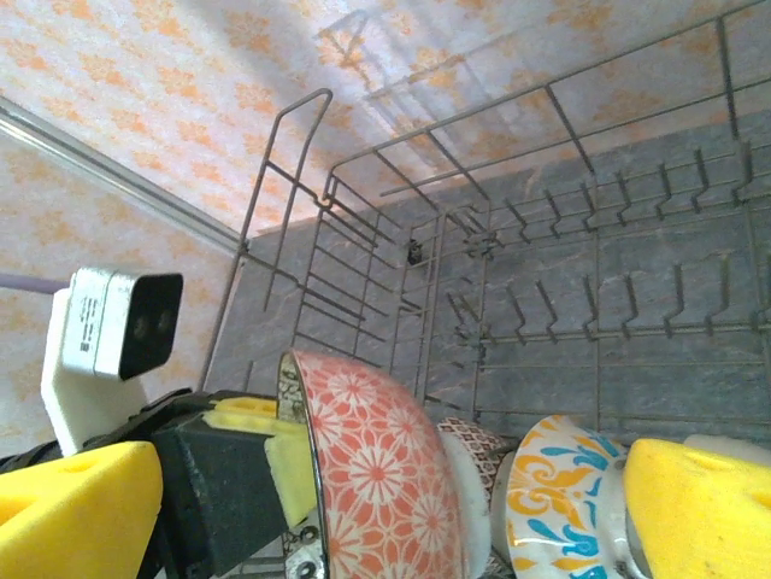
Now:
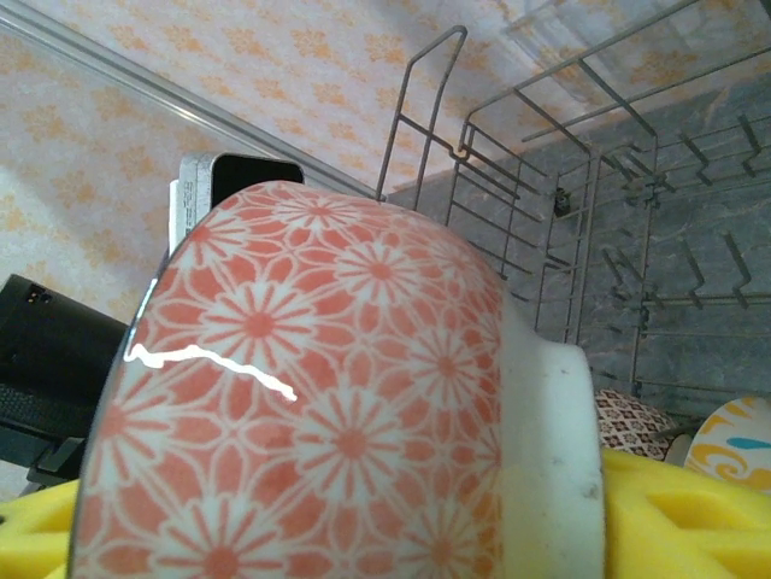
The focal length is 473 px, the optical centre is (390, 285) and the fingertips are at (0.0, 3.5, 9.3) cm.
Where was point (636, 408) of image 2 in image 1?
[475, 431]
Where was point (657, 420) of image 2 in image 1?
[491, 440]
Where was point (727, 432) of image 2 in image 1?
[540, 443]
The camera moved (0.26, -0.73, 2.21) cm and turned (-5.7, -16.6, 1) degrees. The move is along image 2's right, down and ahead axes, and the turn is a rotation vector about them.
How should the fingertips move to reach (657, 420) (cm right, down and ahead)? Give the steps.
Match in image 1: (491, 440)
Lens distortion: small
Without the rotation = (491, 440) rotated by (5.7, 16.6, -1) degrees = (646, 400)
Shift in y = 400 - 420 = -20 px
Pixels from centre = 400 - 285 = 115 px
Depth = (focal length * move down - pixels from centre * move ahead) / shift = (473 * (-0.73) - 115 * 2.21) / (-20) = (-345.29 - 254.15) / (-20) = -599.44 / (-20) = 30.0 cm
Right of the camera ≈ 17.2 cm
Down from the camera ≈ 8.6 cm
From the fingertips = (right, down, depth) - fingertips = (17.2, 8.6, 30.0) - (0.0, 3.5, 9.3) = (17.2, 5.1, 20.7) cm
Between the fingers? no
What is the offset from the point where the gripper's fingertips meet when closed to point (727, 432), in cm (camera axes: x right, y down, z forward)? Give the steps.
Match in image 1: (540, 443)
Lens distortion: small
Without the rotation = (540, 443) rotated by (5.7, 16.6, -1) degrees = (707, 407)
Shift in y = 407 - 432 = -25 px
Pixels from centre = 407 - 285 = 122 px
Depth = (focal length * move down - pixels from centre * move ahead) / shift = (473 * (-0.73) - 122 * 2.21) / (-25) = (-345.29 - 269.62) / (-25) = -614.91 / (-25) = 24.6 cm
Right of the camera ≈ 17.8 cm
Down from the camera ≈ 7.7 cm
From the fingertips = (right, down, depth) - fingertips = (17.8, 7.7, 24.6) - (0.0, 3.5, 9.3) = (17.8, 4.2, 15.3) cm
Between the fingers? no
